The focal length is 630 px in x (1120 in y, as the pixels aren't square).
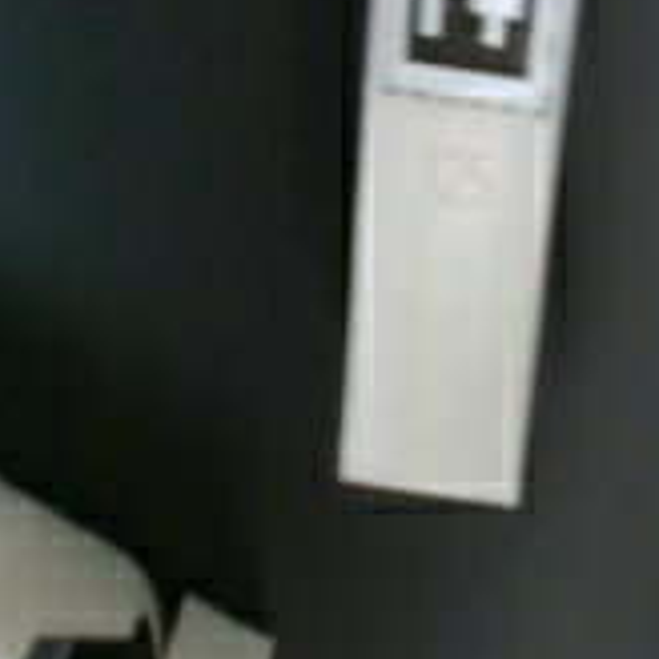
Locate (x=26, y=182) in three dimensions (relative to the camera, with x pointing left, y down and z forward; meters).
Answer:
(0.061, -0.017, 0.133)

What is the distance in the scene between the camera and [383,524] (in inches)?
5.53

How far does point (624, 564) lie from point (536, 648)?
0.89 inches

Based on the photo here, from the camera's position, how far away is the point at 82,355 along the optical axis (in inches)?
5.44

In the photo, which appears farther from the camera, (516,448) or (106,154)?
(106,154)

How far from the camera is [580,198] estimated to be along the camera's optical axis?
12.8cm

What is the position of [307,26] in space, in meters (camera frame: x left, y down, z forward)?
(0.004, -0.034, 0.126)

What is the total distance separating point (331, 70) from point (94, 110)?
0.155ft

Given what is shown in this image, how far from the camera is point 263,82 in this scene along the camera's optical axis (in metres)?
0.128

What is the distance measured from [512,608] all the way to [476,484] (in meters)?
0.046

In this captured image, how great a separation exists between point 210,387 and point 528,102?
75mm

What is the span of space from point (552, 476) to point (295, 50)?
0.075 metres

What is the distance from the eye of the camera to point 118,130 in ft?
0.430

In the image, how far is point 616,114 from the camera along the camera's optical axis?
125mm

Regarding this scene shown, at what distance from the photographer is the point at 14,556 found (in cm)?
13.1

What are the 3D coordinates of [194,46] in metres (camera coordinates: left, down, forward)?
(0.026, -0.031, 0.128)

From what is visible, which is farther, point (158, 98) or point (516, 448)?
point (158, 98)

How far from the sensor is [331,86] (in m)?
0.128

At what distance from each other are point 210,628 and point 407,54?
84mm

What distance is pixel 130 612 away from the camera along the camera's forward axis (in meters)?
0.135
